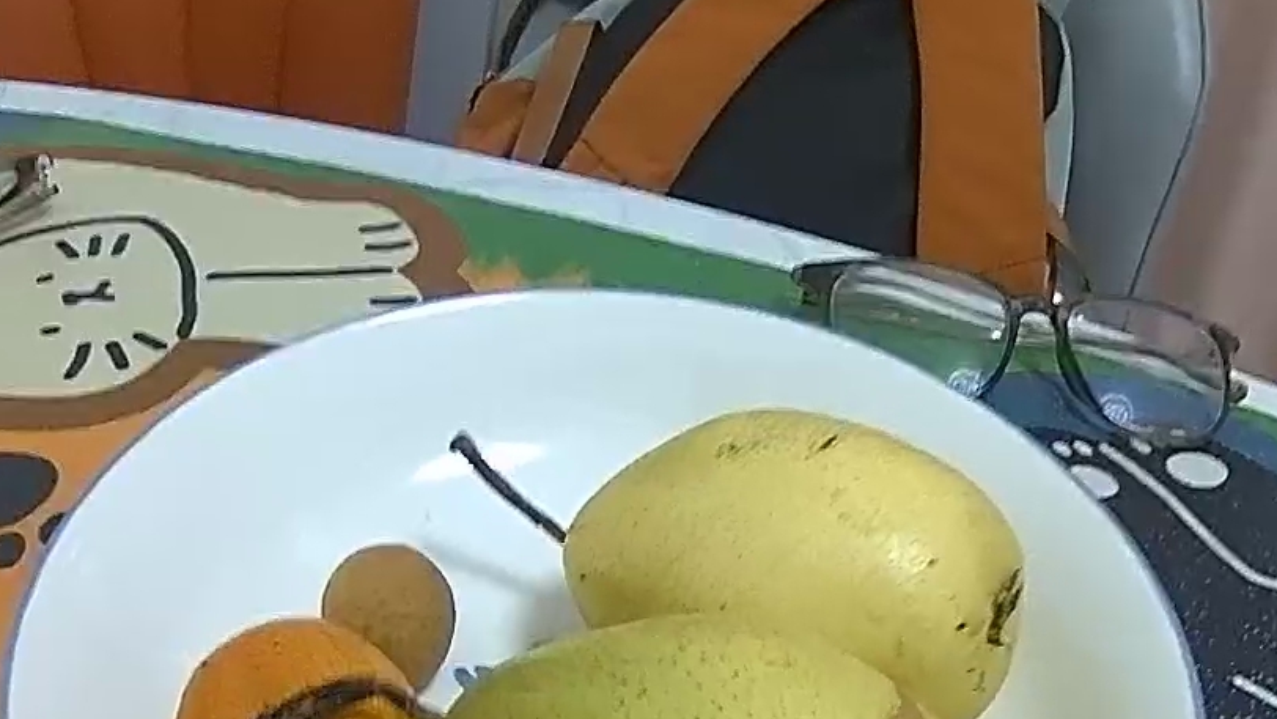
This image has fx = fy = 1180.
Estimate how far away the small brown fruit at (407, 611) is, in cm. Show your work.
Actual size ~ 2.5 cm
Opposite edges: (341, 562), (450, 644)
Apparent size = sqrt((450 - 341)**2 + (644 - 562)**2) = 136 px
Distance = focal length * actual size / apparent size = 1180 * 2.5 / 136 = 21.7 cm
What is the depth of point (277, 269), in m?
0.35
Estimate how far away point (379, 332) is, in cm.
24.9
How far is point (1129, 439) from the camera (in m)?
0.32
